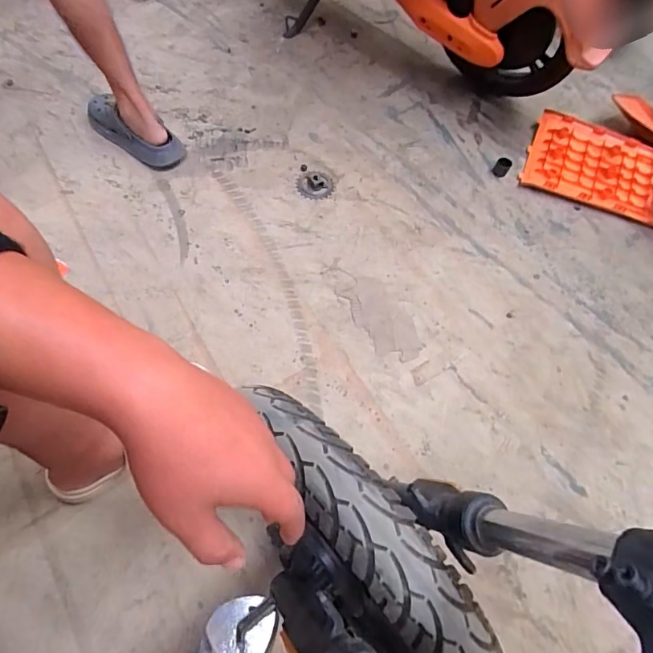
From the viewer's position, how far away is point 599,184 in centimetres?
108.0

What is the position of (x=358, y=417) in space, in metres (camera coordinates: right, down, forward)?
(0.053, 0.152, 0.793)

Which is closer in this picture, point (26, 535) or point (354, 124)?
point (26, 535)

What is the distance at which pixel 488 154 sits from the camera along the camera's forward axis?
1.108m

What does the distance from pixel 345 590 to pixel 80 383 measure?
0.353 metres

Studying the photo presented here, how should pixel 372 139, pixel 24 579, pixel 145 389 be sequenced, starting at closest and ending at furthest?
pixel 145 389, pixel 24 579, pixel 372 139

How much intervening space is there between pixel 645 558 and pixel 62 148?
3.771 ft

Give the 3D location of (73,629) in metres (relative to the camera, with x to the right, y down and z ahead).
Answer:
(-0.335, 0.397, 0.613)

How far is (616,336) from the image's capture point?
0.904 m

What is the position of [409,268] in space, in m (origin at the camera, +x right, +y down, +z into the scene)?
(0.167, -0.121, 0.932)

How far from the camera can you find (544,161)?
109.5 cm

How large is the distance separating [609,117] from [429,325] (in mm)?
873

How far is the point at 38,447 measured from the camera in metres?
0.499

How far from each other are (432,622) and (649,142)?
1.311 m

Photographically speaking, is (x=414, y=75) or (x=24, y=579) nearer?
(x=24, y=579)

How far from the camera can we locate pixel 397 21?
1.367 m

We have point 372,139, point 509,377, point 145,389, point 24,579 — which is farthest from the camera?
point 372,139

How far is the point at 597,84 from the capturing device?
4.204ft

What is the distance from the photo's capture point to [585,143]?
3.722 feet

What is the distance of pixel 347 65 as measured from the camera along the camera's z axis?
1.250 meters

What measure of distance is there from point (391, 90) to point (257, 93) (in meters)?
0.359

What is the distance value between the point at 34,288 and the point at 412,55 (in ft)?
4.256

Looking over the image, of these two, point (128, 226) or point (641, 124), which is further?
point (641, 124)
